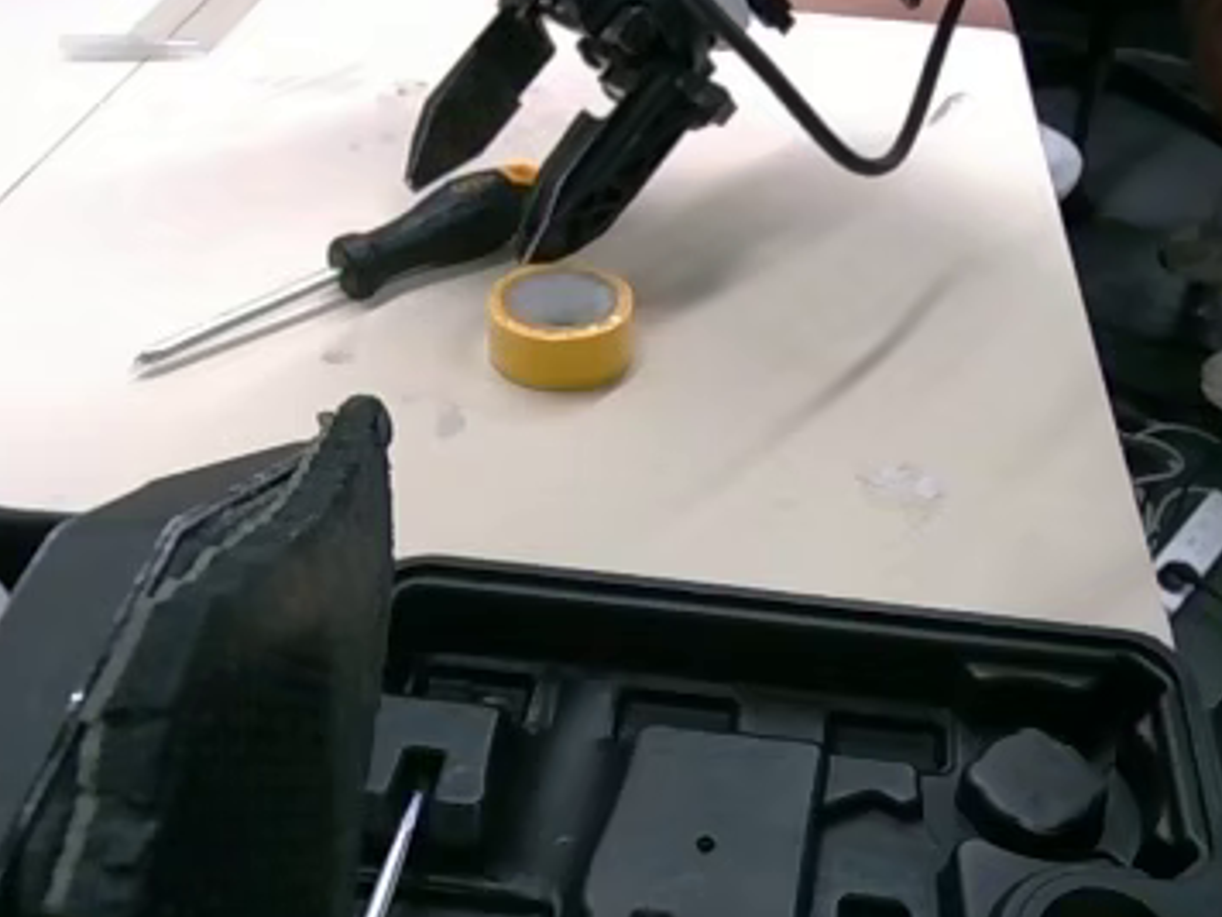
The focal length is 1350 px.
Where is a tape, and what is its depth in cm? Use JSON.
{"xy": [564, 321], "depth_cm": 40.7}
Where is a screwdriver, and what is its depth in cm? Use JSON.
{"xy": [465, 221], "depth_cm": 44.7}
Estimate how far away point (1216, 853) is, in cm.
25.6
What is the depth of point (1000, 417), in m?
0.414
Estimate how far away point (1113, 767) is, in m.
0.293
